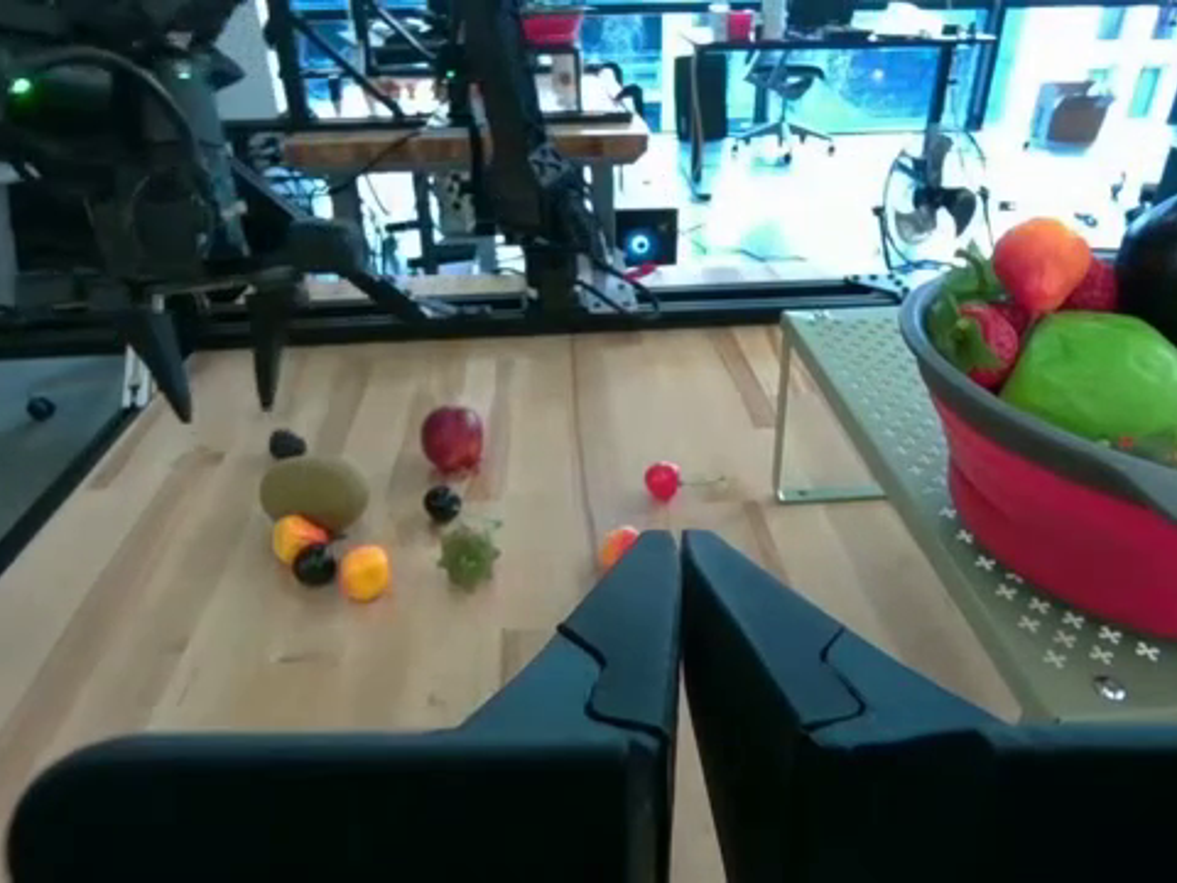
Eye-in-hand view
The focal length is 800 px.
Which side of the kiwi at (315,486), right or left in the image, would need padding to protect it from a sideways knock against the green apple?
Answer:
right
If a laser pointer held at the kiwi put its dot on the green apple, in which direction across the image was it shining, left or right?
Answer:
right
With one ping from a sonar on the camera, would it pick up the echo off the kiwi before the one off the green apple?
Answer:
no
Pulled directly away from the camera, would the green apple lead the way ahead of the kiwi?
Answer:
no
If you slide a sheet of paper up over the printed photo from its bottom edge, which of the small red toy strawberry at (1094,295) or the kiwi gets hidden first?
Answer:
the kiwi
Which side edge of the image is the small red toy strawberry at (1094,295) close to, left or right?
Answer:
right
